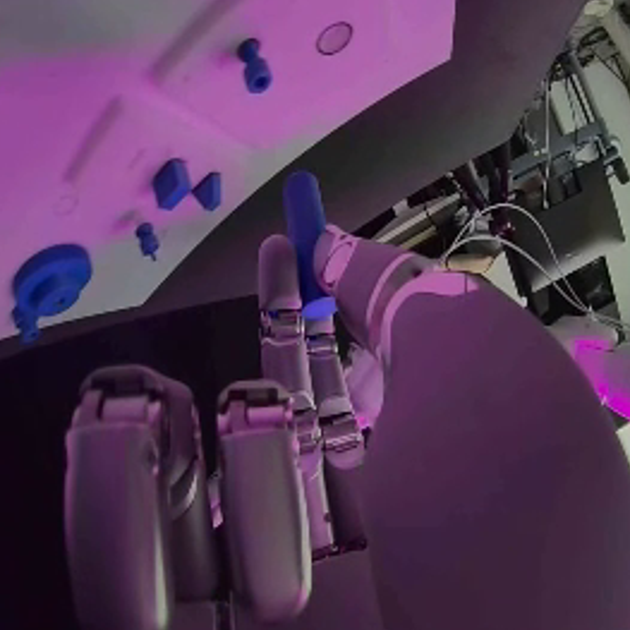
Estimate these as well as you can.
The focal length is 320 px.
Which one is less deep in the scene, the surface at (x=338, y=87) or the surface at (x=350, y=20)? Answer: The surface at (x=350, y=20)
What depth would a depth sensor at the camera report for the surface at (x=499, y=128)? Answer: About 461 millimetres
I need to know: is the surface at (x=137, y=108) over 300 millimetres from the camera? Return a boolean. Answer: False
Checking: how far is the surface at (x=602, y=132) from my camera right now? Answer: About 933 millimetres
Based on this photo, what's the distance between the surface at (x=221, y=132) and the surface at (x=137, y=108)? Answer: About 61 millimetres
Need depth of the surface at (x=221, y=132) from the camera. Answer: About 198 millimetres
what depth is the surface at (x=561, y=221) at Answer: About 1145 millimetres
